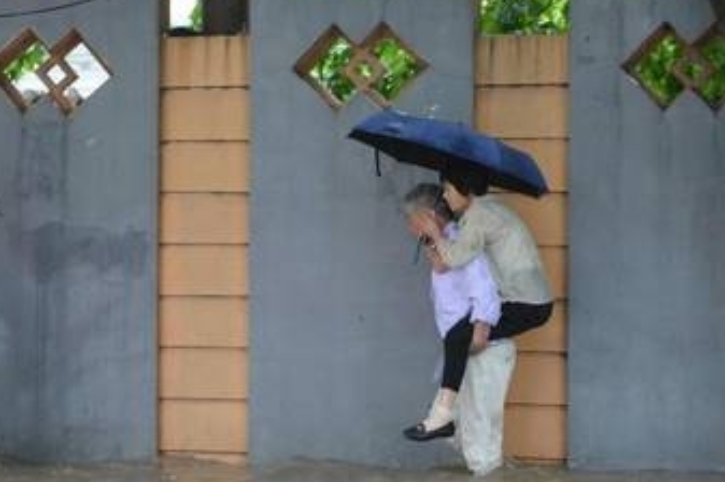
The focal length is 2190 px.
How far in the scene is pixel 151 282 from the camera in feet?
38.4

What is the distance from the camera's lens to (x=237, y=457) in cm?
1161

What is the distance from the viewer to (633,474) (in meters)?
11.1

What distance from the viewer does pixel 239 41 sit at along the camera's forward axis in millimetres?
11728

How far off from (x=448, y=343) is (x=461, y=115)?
124cm

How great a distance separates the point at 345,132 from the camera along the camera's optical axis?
11.5 m

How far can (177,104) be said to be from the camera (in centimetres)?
1176

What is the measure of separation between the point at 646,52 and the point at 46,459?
3833 mm

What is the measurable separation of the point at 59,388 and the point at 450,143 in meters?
2.70

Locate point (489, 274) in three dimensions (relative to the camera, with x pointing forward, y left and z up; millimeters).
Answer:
(10902, -632, -166)

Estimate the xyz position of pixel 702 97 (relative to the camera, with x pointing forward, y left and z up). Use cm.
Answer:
(1120, -174, 73)

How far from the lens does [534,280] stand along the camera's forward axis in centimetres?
1090

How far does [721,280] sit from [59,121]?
3622mm

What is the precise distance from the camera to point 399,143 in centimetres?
1091

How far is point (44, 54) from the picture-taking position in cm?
1207

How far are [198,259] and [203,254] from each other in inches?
1.3

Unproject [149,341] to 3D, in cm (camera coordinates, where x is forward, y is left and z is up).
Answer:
(1167, 113, -53)

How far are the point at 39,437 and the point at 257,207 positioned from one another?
1701 mm
